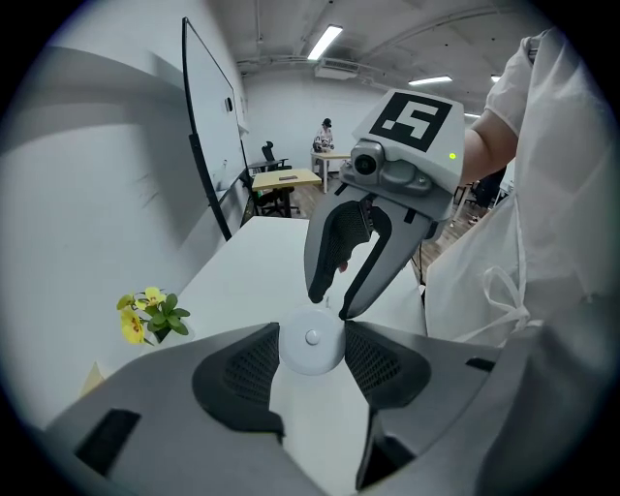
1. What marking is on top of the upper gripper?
It has a black square marker with a white blocky pattern inside it.
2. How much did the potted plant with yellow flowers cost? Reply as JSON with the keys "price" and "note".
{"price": null, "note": "The photo doesn't show what the plant cost."}
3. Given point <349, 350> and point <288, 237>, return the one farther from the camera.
point <288, 237>
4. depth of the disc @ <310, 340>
8.5 centimeters
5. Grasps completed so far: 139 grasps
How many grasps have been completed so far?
139 grasps
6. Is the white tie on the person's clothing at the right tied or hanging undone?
It is tied in a bow.
